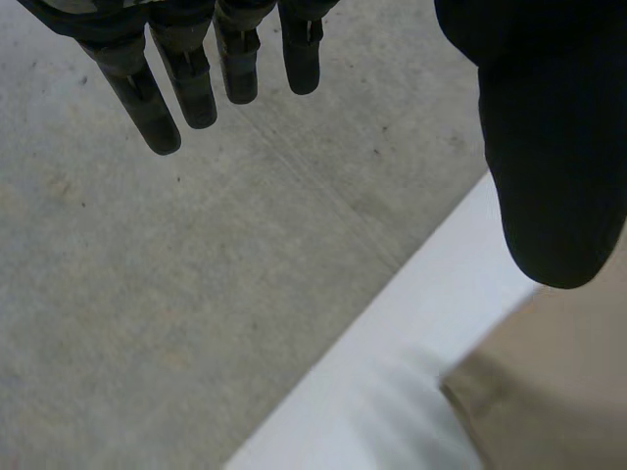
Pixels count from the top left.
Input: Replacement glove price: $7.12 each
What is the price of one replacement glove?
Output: One replacement glove costs $7.12.
Input: What is the depth value of the spot at (148, 295)?
Output: 50.6 cm
Input: How far into the scene is point (105, 134), counting from the camera?
Output: 50.0 cm
Input: Camera-to-point (269, 370) range?
Output: 53.8 cm
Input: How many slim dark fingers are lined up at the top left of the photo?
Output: There are four slim dark fingers at the top left.
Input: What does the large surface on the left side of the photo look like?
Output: It is a plain grey, concrete-like surface with small dark specks and faint lines.
Input: Could you work out the distance between the spot at (148, 295) and point (406, 314)?
Output: 33.2 cm
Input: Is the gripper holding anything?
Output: No, the gripper's fingers are not holding anything.
